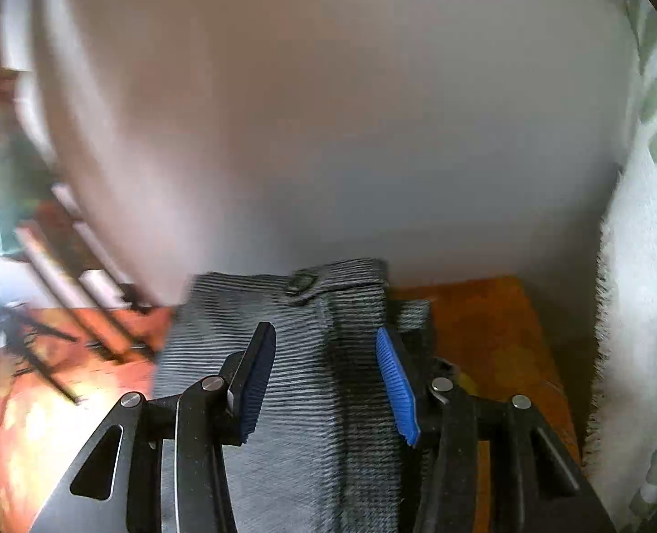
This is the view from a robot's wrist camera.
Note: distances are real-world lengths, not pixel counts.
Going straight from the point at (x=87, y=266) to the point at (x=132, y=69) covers 23.3 cm.
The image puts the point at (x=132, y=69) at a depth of 12.7 cm.
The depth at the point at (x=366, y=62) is 14.0 cm.
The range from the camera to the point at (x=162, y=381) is 17.2 cm.
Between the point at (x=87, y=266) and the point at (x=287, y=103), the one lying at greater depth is the point at (x=87, y=266).
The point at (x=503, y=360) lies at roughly 24.1 cm from the camera.
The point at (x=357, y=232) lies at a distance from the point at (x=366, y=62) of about 14.2 cm.
